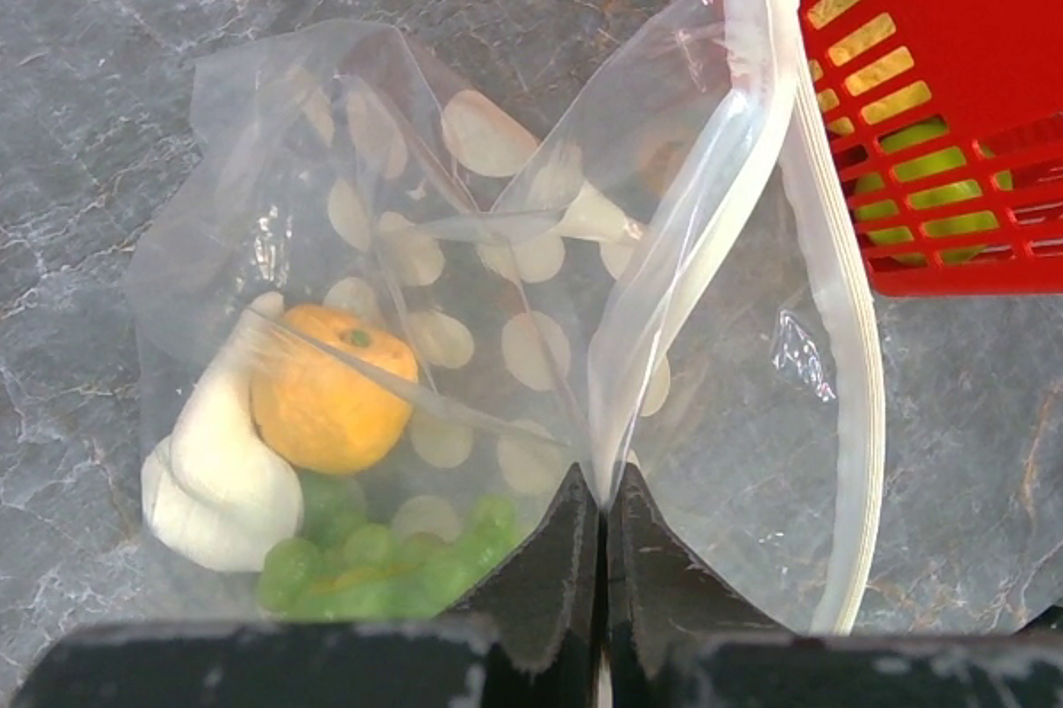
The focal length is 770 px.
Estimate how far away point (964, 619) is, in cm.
43.5
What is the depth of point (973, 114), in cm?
28.6
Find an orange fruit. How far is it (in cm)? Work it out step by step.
Location: (333, 420)
Edge pixels: (261, 359), (403, 430)
Size in pixels = sqrt((403 - 261)^2 + (430 - 359)^2) = 159 px
Real size ≈ 5.7 cm
Depth = focal length * real size / size in pixels = 770 * 5.7 / 159 = 27.6 cm
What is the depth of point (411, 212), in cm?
31.9
